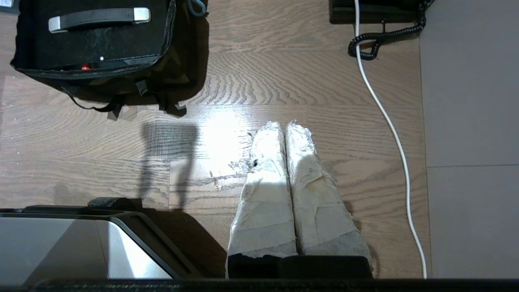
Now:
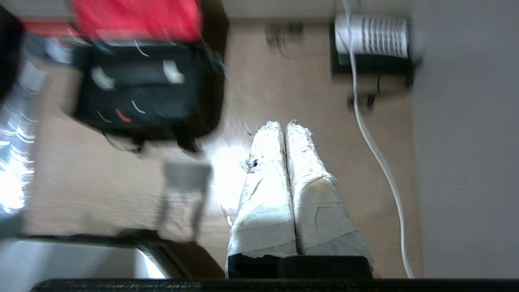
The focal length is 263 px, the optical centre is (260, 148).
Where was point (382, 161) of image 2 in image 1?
[387, 112]
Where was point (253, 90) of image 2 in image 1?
[238, 34]
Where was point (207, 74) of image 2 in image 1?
[181, 10]
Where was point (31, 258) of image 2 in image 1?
out of view
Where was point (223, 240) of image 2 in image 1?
[211, 206]
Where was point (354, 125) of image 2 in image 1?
[356, 72]
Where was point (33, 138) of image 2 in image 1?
out of view
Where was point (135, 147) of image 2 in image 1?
[103, 105]
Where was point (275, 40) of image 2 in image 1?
out of view
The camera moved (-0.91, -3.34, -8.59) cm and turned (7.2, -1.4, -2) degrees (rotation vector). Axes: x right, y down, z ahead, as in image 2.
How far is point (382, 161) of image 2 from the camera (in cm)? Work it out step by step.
Match in image 1: (387, 112)
Lens distortion: small
Corrected for the turn = (387, 112) rotated by (-7.2, 1.4, 2) degrees = (395, 150)
Parallax in x = 395 - 382 = 13 px
Pixels from centre = 395 - 260 = 135 px
Depth = (focal length · move right - pixels from centre · move ahead) / parallax = (263 · (-0.91) - 135 · (-8.59)) / 13 = (-239.33 - (-1159.65)) / 13 = 920.32 / 13 = 70.8 cm
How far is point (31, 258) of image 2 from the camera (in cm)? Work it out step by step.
Match in image 1: out of view, so can't triangulate
Depth by eye ≈ 44.1 cm
